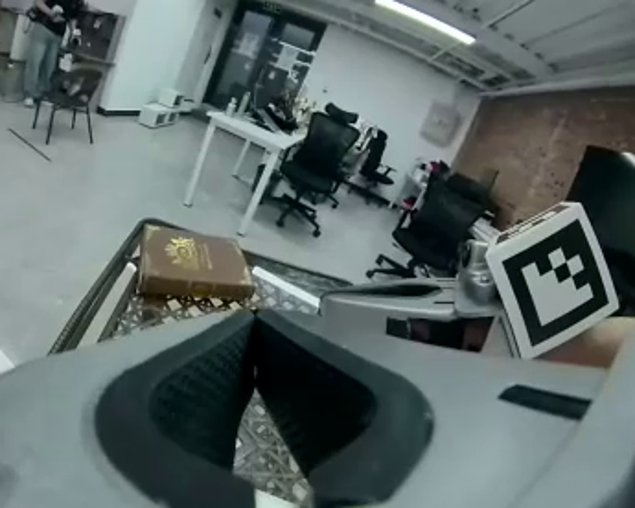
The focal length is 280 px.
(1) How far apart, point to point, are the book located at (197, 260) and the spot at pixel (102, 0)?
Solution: 3.98 m.
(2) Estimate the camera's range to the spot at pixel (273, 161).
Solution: 1.74 m.
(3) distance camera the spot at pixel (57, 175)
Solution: 1.34 m.
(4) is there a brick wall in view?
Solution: Yes, there's a brick wall on the right in the background.
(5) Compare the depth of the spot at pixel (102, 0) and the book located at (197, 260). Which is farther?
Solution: The spot at pixel (102, 0).
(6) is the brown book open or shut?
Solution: shut
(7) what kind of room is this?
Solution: an office or workspace
